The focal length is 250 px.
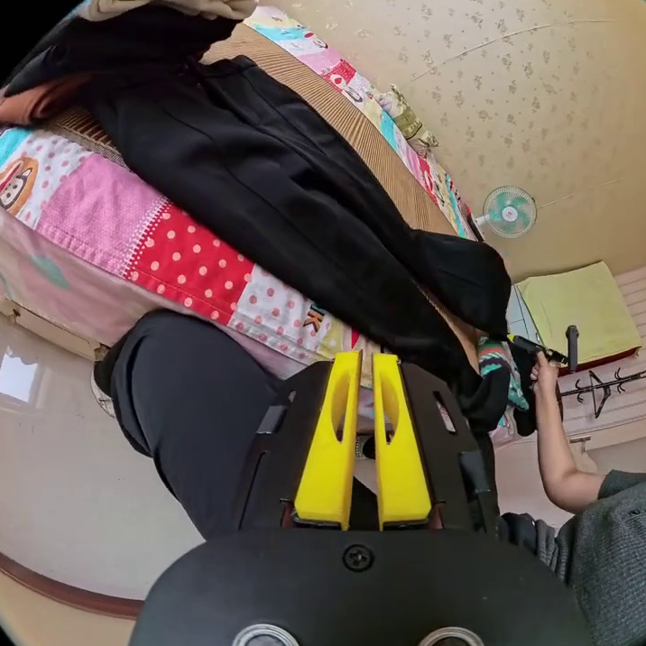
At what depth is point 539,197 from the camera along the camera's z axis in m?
1.474

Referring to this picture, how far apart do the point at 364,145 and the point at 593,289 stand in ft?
8.955

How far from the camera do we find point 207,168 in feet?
0.828

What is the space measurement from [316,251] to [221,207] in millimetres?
130

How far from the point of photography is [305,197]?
0.327m

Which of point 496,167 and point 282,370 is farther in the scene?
point 496,167

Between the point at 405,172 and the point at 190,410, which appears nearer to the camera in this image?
the point at 190,410

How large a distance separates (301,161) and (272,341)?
0.259 m

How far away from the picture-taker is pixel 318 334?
0.329m

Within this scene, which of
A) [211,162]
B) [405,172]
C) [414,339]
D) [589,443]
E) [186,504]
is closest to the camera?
[186,504]

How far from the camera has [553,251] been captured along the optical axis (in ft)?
5.964

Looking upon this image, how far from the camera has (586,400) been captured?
1.458m

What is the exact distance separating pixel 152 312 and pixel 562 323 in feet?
9.318

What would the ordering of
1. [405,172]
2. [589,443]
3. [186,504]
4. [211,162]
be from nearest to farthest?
[186,504] < [211,162] < [405,172] < [589,443]

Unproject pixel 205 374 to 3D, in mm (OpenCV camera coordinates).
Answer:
(-111, 45, 224)

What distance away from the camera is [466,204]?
1.768m

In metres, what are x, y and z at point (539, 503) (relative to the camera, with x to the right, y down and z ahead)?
(1.974, 1.655, 1.380)

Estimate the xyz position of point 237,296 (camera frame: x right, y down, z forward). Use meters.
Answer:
(-0.091, -0.029, 0.268)

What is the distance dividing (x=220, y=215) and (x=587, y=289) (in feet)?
10.125

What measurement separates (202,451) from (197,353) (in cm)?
9.0

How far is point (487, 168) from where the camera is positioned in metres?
1.470

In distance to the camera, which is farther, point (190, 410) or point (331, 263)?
point (331, 263)

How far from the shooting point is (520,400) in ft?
2.249
